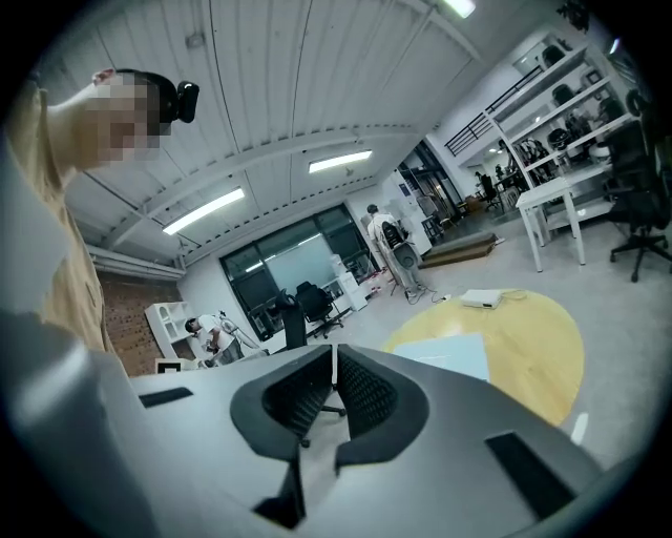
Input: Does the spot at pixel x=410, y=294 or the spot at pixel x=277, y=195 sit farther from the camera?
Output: spot at pixel x=277, y=195
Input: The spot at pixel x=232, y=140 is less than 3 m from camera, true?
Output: yes
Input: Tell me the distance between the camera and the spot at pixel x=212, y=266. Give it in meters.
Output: 3.6
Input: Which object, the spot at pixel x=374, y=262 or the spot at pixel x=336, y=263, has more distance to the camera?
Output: spot at pixel x=374, y=262
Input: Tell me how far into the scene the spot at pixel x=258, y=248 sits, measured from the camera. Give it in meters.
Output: 4.2
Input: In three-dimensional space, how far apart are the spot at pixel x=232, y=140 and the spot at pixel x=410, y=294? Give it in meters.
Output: 3.9
